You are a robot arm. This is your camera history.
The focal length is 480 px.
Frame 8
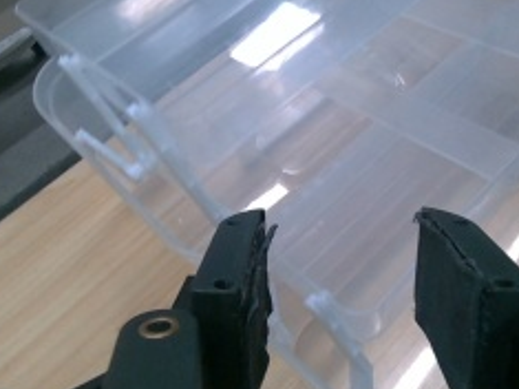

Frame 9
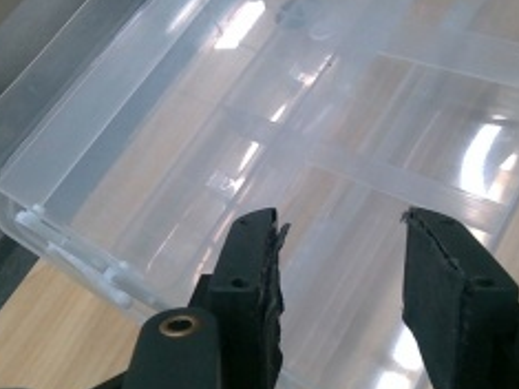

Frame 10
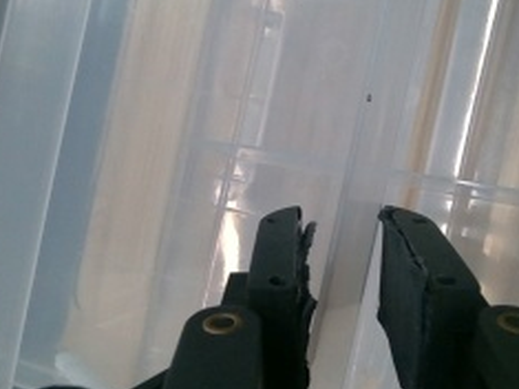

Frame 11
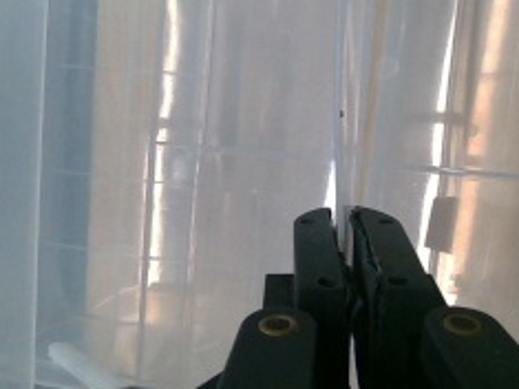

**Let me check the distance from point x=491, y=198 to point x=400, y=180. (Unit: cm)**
5 cm.

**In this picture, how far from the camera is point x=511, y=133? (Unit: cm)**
26 cm.

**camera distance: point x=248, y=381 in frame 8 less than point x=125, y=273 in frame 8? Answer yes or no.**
Yes.

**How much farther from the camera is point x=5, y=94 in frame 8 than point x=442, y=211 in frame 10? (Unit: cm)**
146 cm.

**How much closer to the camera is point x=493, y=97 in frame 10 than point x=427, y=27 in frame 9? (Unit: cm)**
17 cm.

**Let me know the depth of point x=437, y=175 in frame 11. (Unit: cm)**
28 cm.

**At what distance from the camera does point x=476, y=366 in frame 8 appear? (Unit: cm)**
7 cm.

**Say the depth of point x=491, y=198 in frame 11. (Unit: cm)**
27 cm.

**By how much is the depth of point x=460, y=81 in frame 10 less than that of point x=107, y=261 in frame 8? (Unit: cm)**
13 cm.

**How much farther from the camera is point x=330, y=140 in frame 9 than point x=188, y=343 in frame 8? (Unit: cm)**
34 cm.

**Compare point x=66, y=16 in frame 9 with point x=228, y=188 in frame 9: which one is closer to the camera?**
Point x=228, y=188 in frame 9.

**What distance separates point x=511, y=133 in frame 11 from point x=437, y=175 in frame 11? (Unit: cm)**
5 cm.

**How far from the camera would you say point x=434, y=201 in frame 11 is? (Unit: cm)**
28 cm.

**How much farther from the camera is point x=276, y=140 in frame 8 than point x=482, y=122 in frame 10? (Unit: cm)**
17 cm.

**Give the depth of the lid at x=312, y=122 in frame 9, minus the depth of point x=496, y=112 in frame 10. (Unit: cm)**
16 cm.

